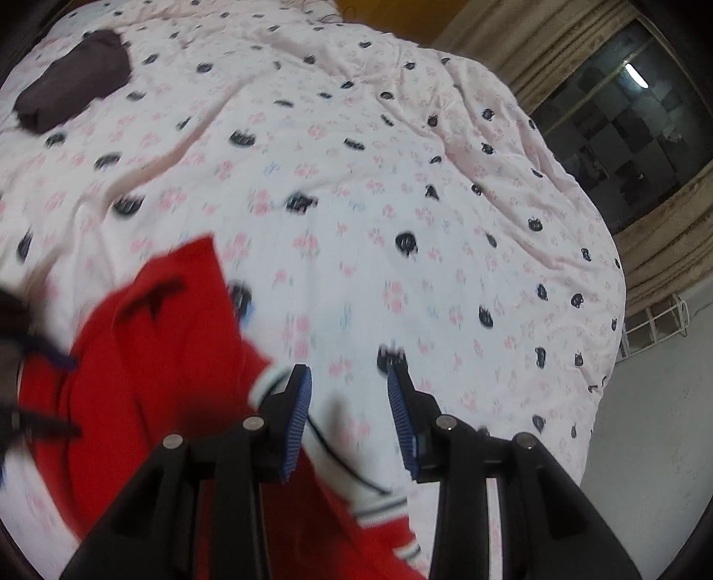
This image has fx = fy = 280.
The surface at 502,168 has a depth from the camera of 432 millimetres.
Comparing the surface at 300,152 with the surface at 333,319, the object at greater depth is the surface at 300,152.
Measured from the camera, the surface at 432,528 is 171 millimetres away.
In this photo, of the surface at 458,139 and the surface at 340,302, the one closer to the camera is the surface at 340,302.
